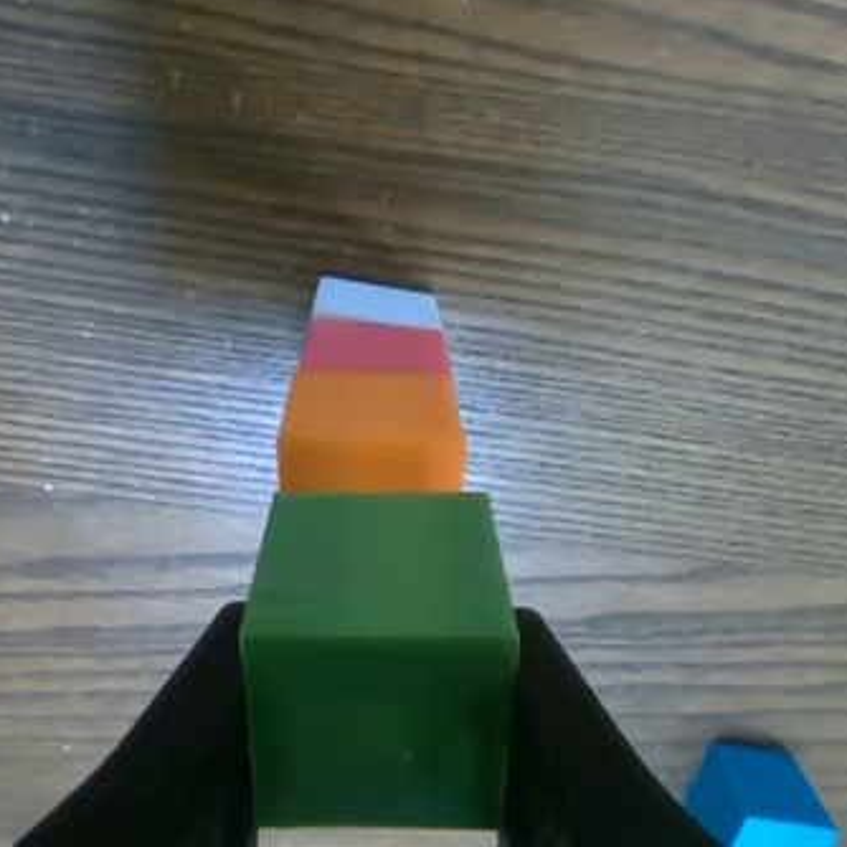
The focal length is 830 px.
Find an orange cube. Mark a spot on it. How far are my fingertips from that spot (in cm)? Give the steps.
Where the fingertips would meet: at (376, 654), depth: about 9.9 cm
Orange cube: at (376, 432), depth: about 11.9 cm
Forward = object depth - fingertip depth = 11.9 - 9.9 = 2.0 cm
Right of the fingertips: about 0.0 cm
Down from the fingertips: about -2.6 cm
Distance = sqrt(forward^2 + right^2 + down^2) = sqrt(2.0^2 + 0.0^2 + (-2.6)^2) = 3.3 cm
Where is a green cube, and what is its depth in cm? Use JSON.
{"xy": [379, 658], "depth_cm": 8.3}
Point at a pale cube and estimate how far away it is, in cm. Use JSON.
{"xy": [379, 308], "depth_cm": 16.9}
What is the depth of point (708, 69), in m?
0.168
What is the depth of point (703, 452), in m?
0.199
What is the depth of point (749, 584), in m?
0.213
